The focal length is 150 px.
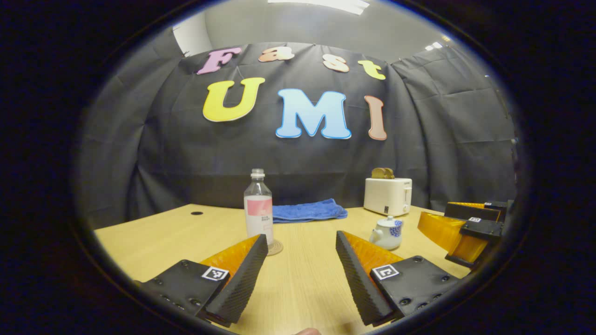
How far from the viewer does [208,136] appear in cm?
65.2

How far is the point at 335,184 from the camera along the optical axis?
70.3 cm

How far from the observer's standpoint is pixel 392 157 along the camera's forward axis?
29.53 inches

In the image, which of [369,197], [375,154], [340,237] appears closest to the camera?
[340,237]

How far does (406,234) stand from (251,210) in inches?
16.43

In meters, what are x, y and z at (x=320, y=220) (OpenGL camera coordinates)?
(0.085, -0.216, -0.535)

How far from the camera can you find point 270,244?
0.315m

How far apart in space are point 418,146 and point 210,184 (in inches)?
52.21

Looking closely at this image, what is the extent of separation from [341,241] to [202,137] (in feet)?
2.629

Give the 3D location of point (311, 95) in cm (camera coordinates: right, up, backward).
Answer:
(7.3, 46.1, -71.0)

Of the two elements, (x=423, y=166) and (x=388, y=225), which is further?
(x=423, y=166)

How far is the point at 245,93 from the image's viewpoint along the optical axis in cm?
67.8

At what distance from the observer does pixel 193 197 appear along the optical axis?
0.643 metres

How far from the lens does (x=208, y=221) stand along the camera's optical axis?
0.462m

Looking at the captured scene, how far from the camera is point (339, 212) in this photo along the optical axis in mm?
556

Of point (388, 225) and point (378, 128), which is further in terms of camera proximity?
point (378, 128)

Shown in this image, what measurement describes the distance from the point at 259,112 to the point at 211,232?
0.636 metres

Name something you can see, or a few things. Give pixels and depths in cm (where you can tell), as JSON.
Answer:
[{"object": "white toaster", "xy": [387, 196], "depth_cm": 50.7}, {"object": "clear water bottle", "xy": [258, 209]}, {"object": "folded blue towel", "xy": [308, 210], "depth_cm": 58.5}, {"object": "round coaster", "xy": [275, 247], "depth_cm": 31.8}, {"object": "small white teapot", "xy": [387, 232], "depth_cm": 25.7}, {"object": "table", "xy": [298, 284]}]
